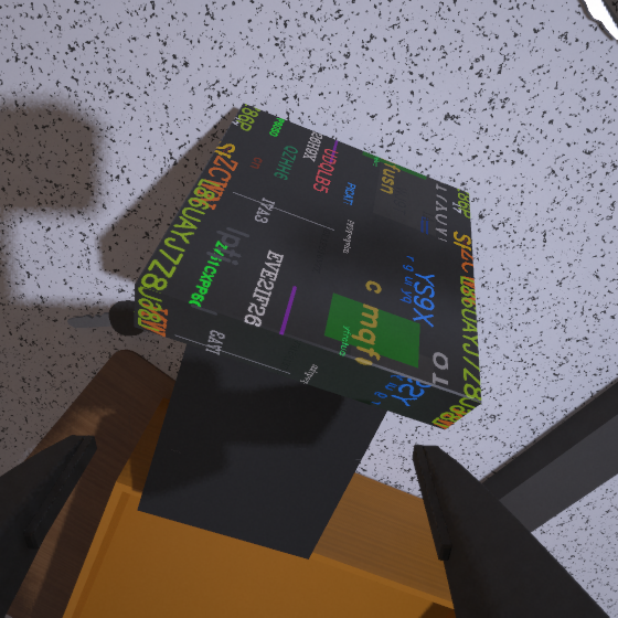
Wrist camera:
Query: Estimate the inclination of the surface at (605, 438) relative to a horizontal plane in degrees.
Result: Around 0°
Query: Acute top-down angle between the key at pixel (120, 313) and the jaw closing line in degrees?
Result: Around 6°
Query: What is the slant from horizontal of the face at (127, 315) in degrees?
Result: Around 0°
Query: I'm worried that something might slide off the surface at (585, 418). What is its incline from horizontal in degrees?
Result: Around 90°
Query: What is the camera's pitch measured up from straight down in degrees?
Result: Around 23°
